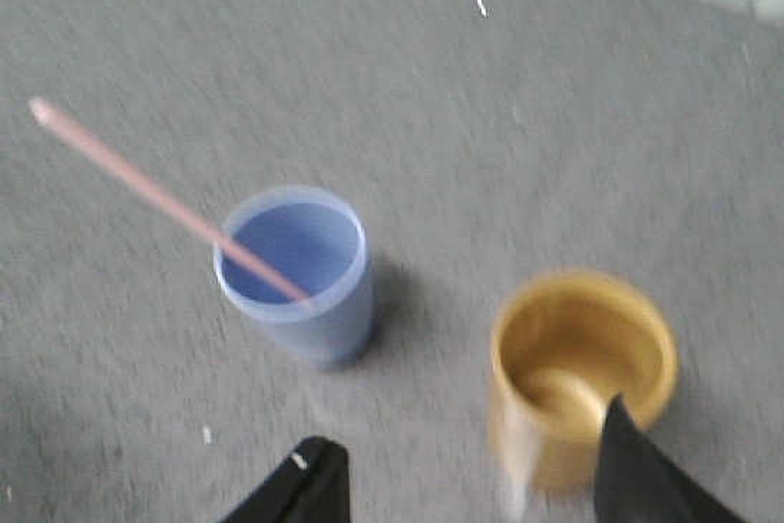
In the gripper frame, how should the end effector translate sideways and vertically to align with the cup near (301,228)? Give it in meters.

0.093 m to the left; 0.039 m down

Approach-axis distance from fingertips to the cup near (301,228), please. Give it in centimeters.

approx. 29.4 cm

